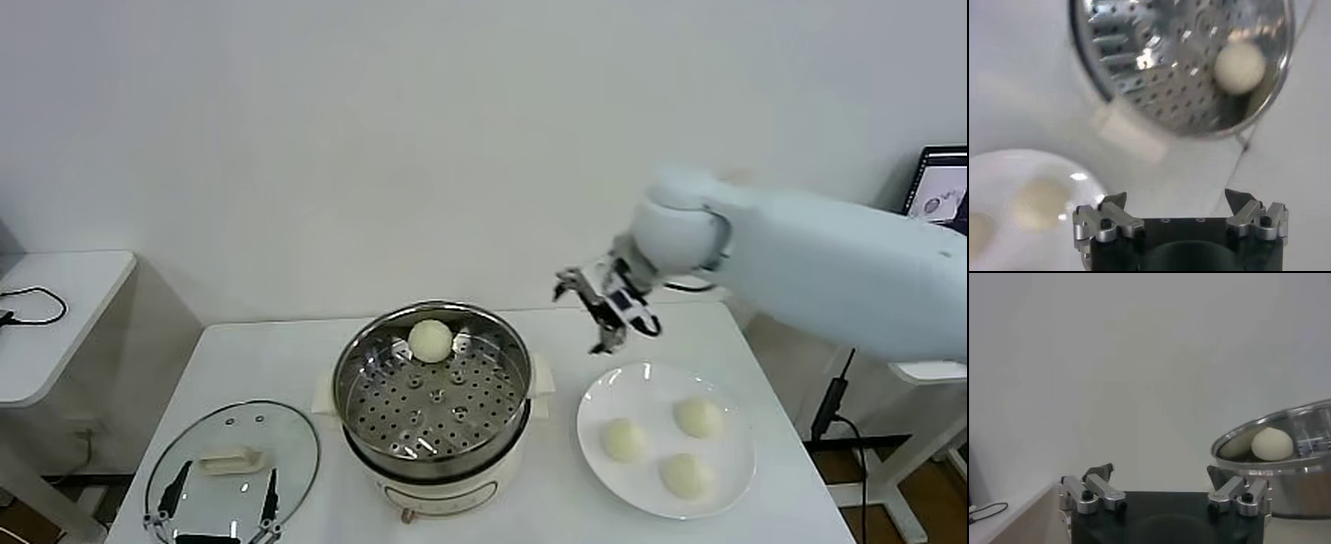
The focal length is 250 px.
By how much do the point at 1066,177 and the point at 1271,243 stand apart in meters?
0.355

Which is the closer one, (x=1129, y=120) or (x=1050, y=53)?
(x=1129, y=120)

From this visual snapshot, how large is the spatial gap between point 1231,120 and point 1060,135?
0.930ft

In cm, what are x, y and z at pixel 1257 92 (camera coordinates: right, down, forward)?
(16.0, -6.4, 35.2)

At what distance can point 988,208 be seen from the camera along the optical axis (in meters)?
0.391

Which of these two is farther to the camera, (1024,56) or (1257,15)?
(1024,56)

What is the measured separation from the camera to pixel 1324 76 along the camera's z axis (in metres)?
0.534

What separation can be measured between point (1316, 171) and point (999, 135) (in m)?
0.549

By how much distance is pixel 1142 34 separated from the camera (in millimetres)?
319

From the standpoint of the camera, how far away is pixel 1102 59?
0.977 ft

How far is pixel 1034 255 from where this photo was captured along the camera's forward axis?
16.52 inches

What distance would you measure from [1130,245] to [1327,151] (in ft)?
1.492

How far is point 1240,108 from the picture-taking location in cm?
35.8

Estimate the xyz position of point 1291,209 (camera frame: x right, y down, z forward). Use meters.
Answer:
(0.261, 0.136, 0.429)

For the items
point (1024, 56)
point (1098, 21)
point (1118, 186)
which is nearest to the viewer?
point (1098, 21)

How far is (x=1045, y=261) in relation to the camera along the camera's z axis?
0.426 metres

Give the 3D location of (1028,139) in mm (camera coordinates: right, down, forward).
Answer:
(-196, 7, 412)

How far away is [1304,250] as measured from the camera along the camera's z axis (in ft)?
1.229

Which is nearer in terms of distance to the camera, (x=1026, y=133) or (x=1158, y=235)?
(x=1158, y=235)

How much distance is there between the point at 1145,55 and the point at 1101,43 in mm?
58

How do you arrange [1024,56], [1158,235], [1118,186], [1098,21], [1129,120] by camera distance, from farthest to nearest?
[1118,186] → [1024,56] → [1098,21] → [1129,120] → [1158,235]

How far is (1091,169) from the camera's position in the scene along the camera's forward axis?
45.4 cm

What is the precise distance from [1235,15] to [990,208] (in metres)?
0.485
